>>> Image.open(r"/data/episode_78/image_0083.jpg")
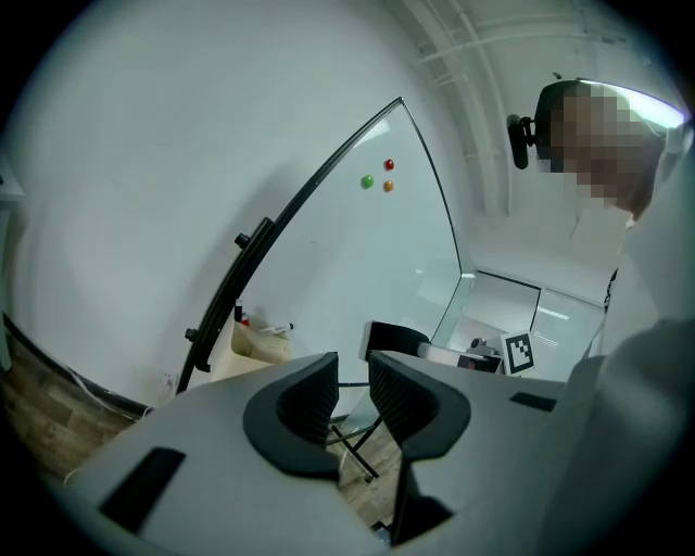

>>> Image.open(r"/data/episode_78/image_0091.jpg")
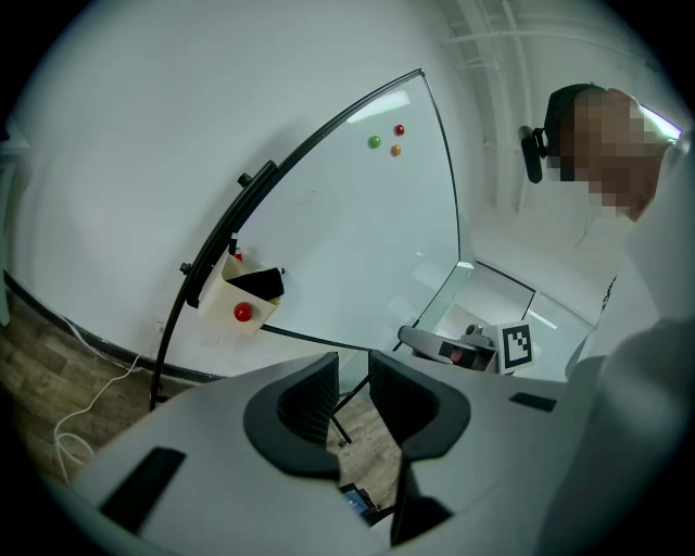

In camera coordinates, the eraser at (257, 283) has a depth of 25.5 centimeters.
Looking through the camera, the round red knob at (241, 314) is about 22.2 centimeters away.
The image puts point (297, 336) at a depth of 48.0 centimeters.
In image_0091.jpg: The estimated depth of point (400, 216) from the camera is 50.5 centimeters.
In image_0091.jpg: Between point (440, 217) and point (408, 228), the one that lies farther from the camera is point (440, 217).
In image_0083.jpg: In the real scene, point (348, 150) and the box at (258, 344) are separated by 43.8 centimeters, point to point.
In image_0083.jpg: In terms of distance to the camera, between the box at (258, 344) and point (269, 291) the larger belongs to point (269, 291).
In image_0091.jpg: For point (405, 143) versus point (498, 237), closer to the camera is point (405, 143).
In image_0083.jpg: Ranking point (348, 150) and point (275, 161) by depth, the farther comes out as point (348, 150).
